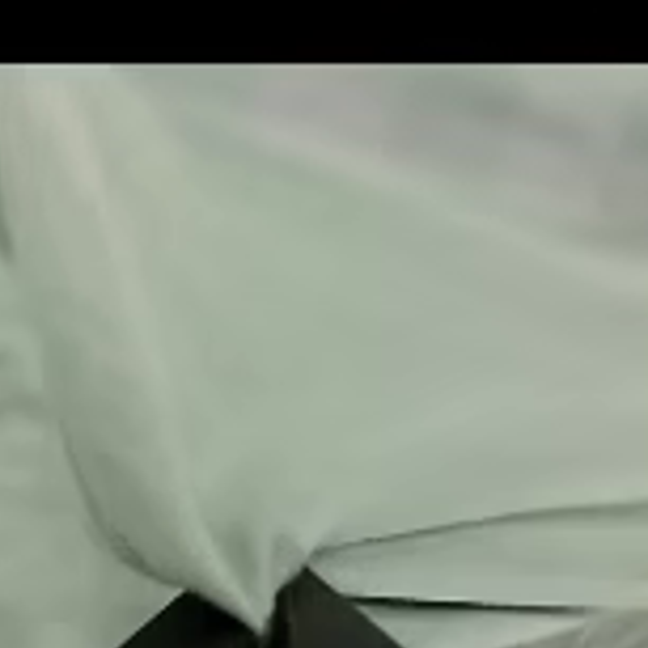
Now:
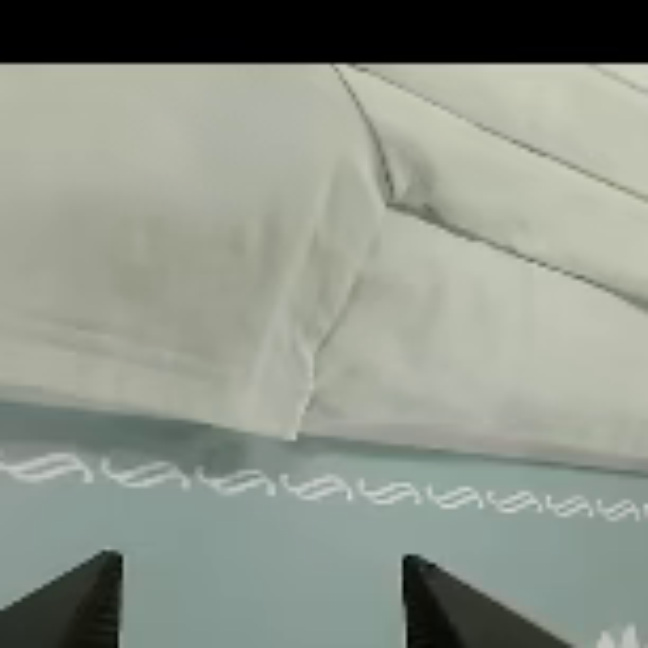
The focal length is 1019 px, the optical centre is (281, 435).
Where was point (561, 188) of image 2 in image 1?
out of view
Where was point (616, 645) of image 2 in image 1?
out of view
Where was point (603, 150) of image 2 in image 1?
out of view
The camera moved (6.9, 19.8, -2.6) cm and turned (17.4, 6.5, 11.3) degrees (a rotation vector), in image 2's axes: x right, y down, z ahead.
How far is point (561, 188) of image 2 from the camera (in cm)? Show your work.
In image 1: out of view, so can't triangulate
Estimated depth ≈ 43.9 cm
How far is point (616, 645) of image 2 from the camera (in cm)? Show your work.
In image 1: out of view, so can't triangulate
Estimated depth ≈ 45.3 cm
